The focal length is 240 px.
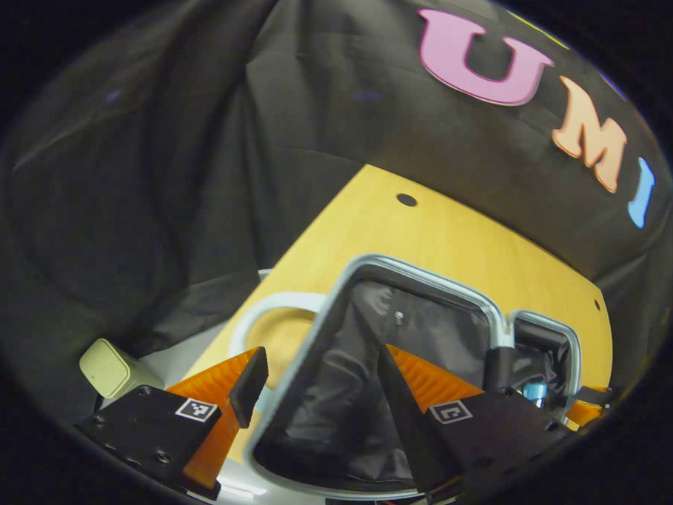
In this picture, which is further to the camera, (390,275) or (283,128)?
(283,128)

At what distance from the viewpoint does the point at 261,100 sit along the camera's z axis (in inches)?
18.64

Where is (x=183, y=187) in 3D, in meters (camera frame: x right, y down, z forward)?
(-0.373, -0.184, 0.476)

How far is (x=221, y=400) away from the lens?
6.9cm

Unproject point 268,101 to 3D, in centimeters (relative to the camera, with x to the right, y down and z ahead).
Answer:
(-17.2, -44.7, 48.1)

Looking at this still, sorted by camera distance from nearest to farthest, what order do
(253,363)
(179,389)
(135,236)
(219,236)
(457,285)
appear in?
(179,389) < (253,363) < (457,285) < (135,236) < (219,236)

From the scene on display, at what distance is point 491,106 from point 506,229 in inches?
15.29

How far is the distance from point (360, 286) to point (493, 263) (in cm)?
34.8

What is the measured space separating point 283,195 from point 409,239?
471 mm

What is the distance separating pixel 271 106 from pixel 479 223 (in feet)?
2.106

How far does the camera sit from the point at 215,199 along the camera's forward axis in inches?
23.03

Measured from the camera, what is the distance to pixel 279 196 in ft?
2.402

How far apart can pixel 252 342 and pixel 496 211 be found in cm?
67.9

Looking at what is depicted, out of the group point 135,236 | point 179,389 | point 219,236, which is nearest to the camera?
point 179,389

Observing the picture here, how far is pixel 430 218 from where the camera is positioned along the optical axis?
49.0 centimetres

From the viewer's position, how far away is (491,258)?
0.437 m

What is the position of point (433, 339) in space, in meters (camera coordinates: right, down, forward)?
(0.109, 0.109, 0.232)

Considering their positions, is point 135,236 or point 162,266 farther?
point 162,266

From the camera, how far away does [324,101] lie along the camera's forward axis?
498 mm

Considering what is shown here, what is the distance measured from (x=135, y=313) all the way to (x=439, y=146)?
39.84 inches

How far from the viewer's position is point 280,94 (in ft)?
1.544

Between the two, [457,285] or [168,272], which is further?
[168,272]

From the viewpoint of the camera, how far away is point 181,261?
600 mm
